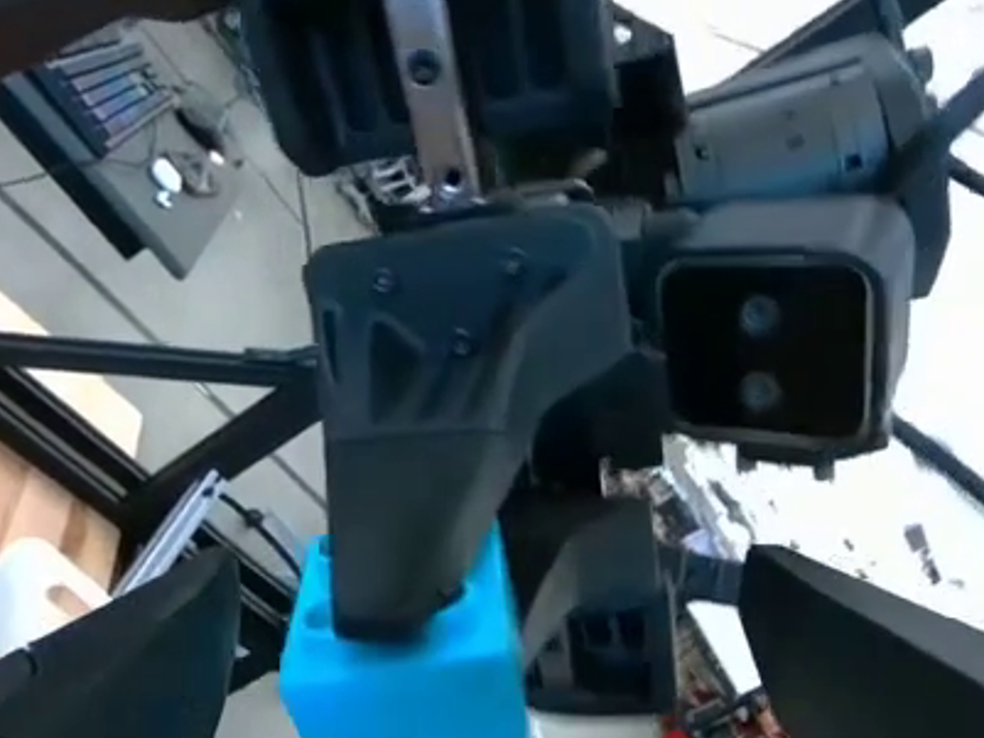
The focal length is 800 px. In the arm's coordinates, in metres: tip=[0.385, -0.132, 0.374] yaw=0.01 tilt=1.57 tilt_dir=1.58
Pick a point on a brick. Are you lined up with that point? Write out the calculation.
Brick: pixel (406, 665)
Spot straight below the gripper: (483, 586)
Gap right in the picture ≈ -0.001 m
Gap up in the picture ≈ -0.010 m
Picture right, in the arm's axes = (cos(yaw), sin(yaw)) = (cos(0.01), sin(0.01)) = (1.000, 0.010)
Picture up, in the arm's axes = (-sin(yaw), cos(yaw)) = (-0.010, 1.000)
Move = gap right × picture right + gap up × picture up = -0.001 × (1.000, 0.010) + (-0.010) × (-0.010, 1.000) = (-0.001, -0.010) m
Goal = tip + move = (0.385, -0.132) + (-0.001, -0.010) = (0.384, -0.142) m
Length of the move = √((-0.001)² + (-0.010)²) = 0.010 m
Lined up (within 0.02 m)? 0.010 < 0.02, so yes
